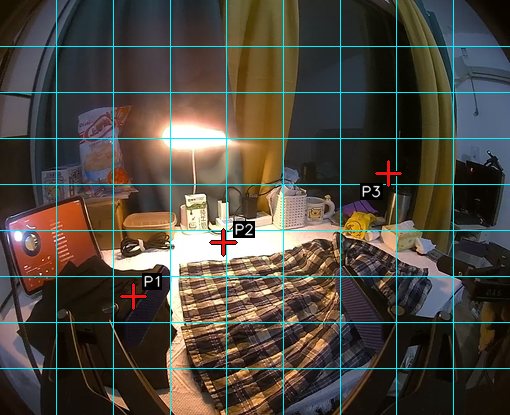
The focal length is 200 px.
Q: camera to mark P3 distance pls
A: Its depth is about 38.1 in.
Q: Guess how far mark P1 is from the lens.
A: The depth is 2.6 in.
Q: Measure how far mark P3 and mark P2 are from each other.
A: They're about 40.8 in apart.
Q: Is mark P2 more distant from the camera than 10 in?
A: Yes.
